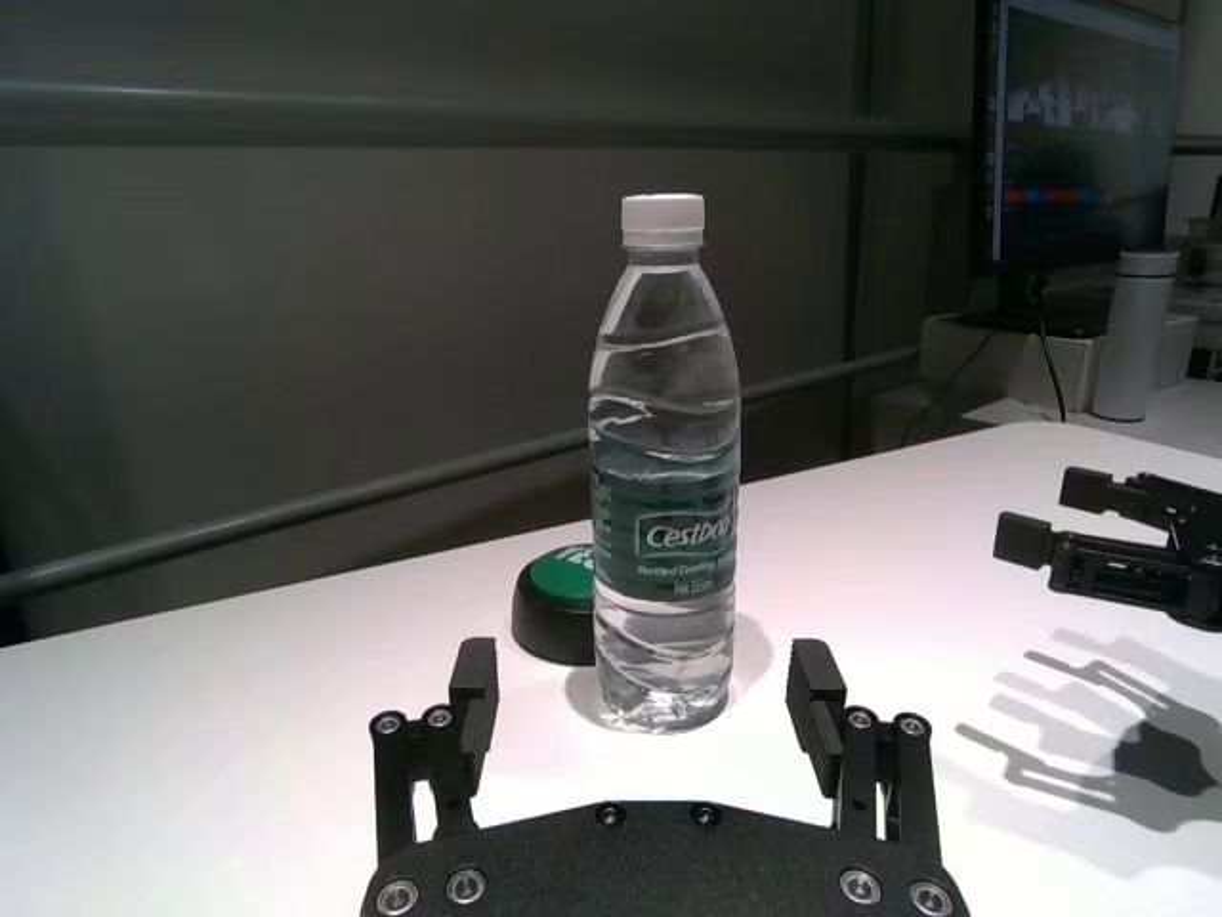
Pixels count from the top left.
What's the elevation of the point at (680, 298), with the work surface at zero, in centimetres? 18.5 cm
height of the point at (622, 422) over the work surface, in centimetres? 13.9 cm
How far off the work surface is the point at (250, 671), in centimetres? 0.0 cm
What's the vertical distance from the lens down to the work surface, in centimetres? 21.8 cm
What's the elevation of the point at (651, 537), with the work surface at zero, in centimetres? 9.4 cm
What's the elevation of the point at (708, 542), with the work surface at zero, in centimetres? 8.9 cm
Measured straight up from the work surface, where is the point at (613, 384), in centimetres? 15.3 cm
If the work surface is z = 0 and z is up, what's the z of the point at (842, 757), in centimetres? 12.0 cm
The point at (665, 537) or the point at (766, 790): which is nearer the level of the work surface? The point at (766, 790)
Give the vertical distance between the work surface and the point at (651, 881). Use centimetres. 13.4 cm
